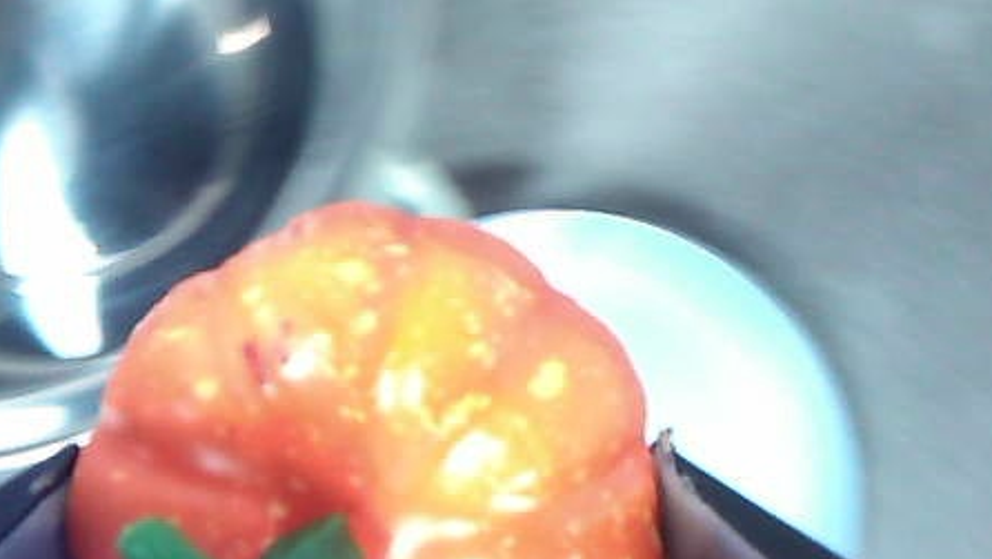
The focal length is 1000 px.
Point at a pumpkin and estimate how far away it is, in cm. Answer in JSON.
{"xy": [372, 504], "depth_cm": 11.0}
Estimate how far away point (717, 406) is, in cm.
37.0
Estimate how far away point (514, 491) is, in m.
0.107
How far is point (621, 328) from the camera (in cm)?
37.4
